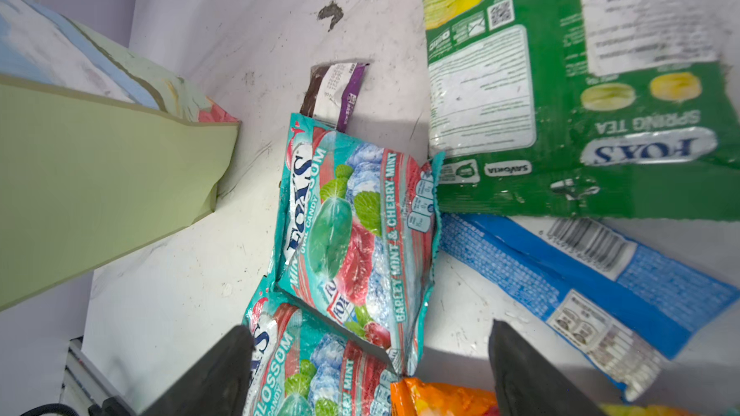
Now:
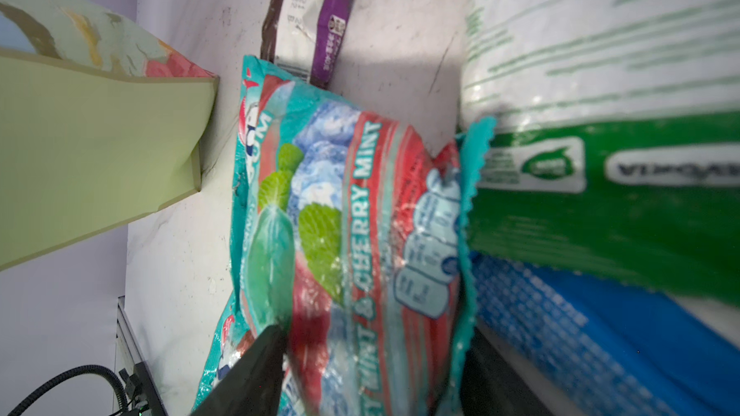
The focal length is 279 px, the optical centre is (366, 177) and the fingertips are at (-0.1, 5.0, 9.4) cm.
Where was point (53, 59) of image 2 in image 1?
[164, 113]
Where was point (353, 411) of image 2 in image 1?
[386, 290]
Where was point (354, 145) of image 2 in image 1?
[383, 163]
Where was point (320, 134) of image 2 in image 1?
[362, 159]
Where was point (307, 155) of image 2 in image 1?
[356, 169]
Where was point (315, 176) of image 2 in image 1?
[363, 178]
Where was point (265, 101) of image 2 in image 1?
[318, 141]
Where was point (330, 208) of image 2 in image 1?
[373, 192]
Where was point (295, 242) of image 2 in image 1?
[352, 212]
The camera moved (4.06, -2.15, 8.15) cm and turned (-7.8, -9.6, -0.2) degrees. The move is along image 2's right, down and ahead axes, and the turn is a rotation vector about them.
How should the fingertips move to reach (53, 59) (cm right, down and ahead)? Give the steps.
Same point in image 1: (164, 113)
Lens distortion: small
With the camera's turn undone = (164, 113) rotated by (7.8, 9.6, 0.2) degrees = (222, 79)
Parallax in x = 222 - 53 = 169 px
Pixels from centre = 222 - 366 = -144 px
Depth = (focal length * move right - pixels from centre * move ahead) / parallax = (279 * 4.06 - (-144) * 8.15) / 169 = (1132.74 - (-1173.6)) / 169 = 2306.34 / 169 = 13.6 cm
Right of the camera ≈ -15.4 cm
Down from the camera ≈ -5.4 cm
Offset = (right, down, depth) - fingertips = (-15.4, -5.4, 13.6) - (-0.1, 5.0, 9.4) = (-15.3, -10.4, 4.2) cm
Between the fingers? no
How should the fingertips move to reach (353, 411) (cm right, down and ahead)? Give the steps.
Same point in image 1: (386, 290)
Lens distortion: small
With the camera's turn undone = (386, 290) rotated by (7.8, 9.6, 0.2) degrees = (432, 250)
Parallax in y = 250 - 411 = -161 px
Pixels from centre = 250 - 177 = 73 px
Depth = (focal length * move down - pixels from centre * move ahead) / parallax = (279 * (-2.15) - 73 * 8.15) / (-161) = (-599.85 - 594.95) / (-161) = -1194.8 / (-161) = 7.4 cm
Right of the camera ≈ -0.3 cm
Down from the camera ≈ 5.9 cm
Offset = (right, down, depth) - fingertips = (-0.3, 5.9, 7.4) - (-0.1, 5.0, 9.4) = (-0.2, 0.9, -2.0) cm
Between the fingers? yes
